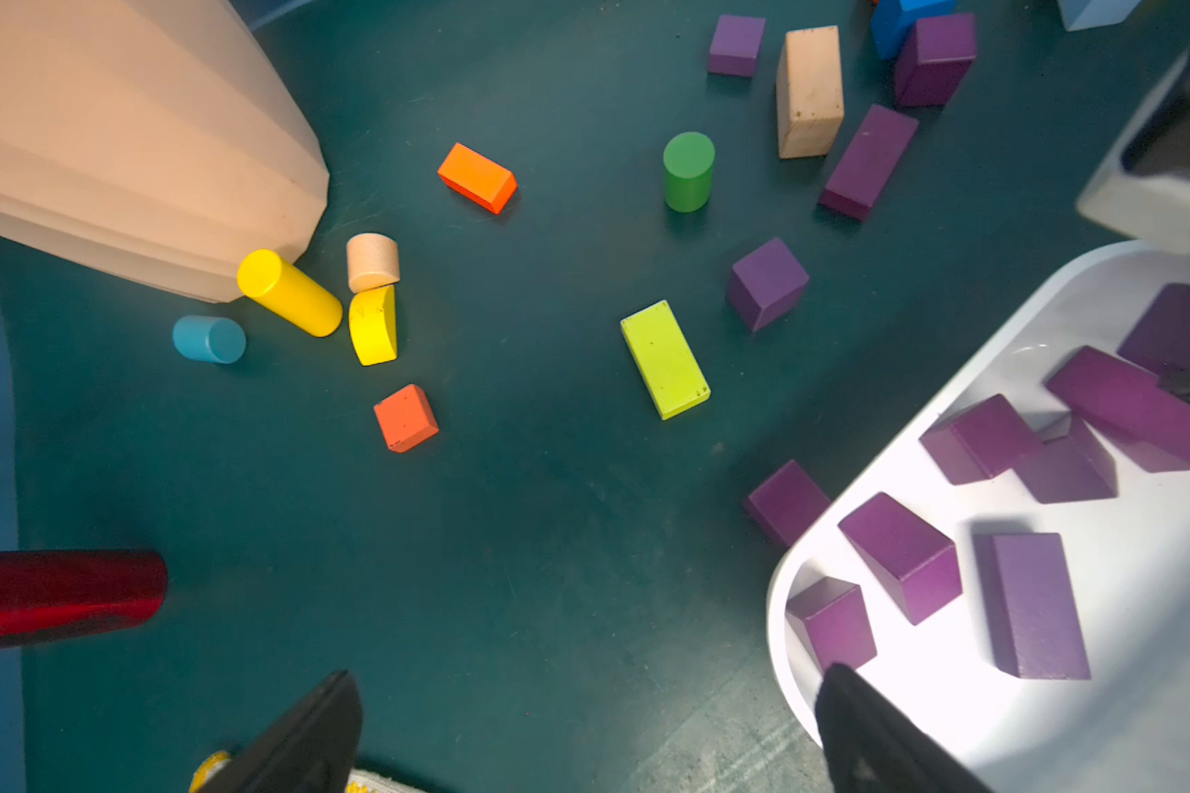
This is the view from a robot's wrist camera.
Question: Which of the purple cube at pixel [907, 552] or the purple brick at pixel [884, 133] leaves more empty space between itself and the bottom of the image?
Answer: The purple brick.

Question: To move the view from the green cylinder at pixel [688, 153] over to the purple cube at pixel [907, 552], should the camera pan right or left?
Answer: Right.

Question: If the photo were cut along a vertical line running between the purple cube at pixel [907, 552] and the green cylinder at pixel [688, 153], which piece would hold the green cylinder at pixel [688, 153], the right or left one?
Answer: Left.

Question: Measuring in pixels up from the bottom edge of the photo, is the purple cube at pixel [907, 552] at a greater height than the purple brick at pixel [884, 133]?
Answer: No.

